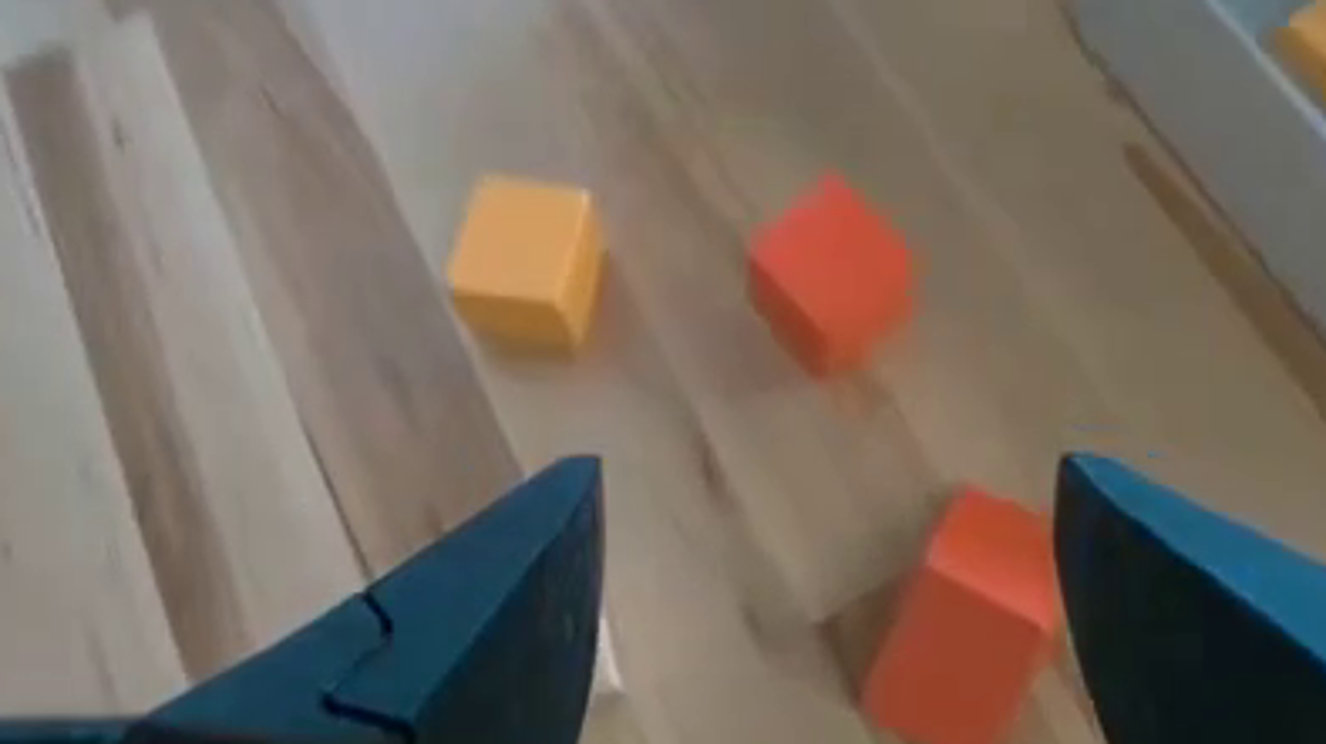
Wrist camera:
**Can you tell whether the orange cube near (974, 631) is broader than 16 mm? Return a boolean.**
True

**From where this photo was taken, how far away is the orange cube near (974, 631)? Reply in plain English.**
The camera sees the orange cube near (974, 631) at a depth of 226 mm.

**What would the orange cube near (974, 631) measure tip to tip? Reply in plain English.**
In real life, the orange cube near (974, 631) is about 56 mm long.

